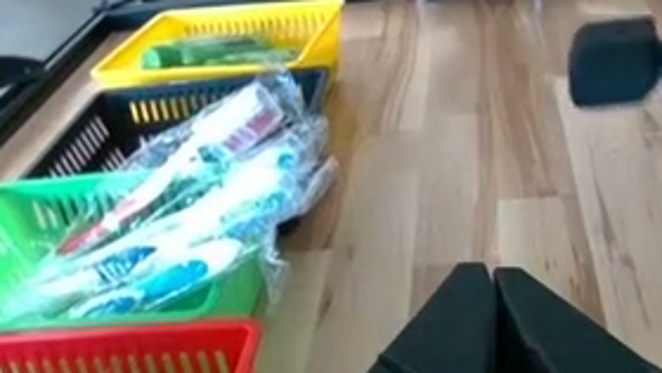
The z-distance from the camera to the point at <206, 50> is 54.0 cm.
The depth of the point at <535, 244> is 38.0 cm.
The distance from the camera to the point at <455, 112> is 51.5 cm.
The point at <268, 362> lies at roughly 35.3 cm from the camera.
